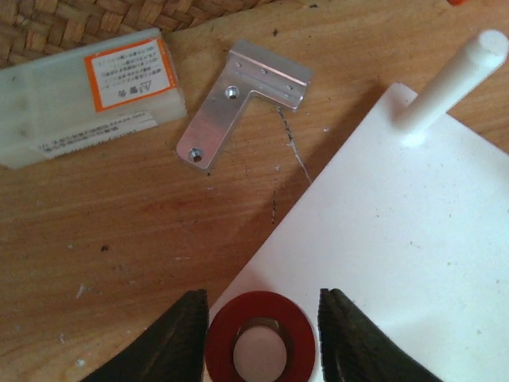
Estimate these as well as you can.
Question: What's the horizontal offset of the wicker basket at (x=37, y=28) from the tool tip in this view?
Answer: I'd say 10.9cm left.

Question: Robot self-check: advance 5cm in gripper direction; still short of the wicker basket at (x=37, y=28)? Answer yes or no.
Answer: yes

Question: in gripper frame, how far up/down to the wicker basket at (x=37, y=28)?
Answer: It's 8.0cm up.

